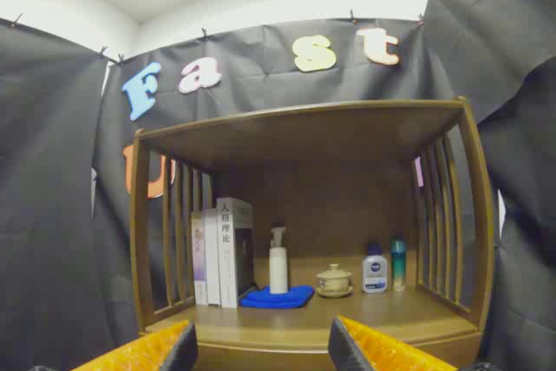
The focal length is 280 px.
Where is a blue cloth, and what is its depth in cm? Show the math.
Position in the image: (258, 298)
Edge pixels: (244, 296), (310, 296)
Apparent size = 310 - 244 = 66 px
True size ≈ 14.0 cm
Distance from the camera = focal length × true size / apparent size = 280 × 14.0 / 66 = 59.4 cm
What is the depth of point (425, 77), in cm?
93.4
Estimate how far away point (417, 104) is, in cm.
33.4
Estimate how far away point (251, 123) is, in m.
0.414
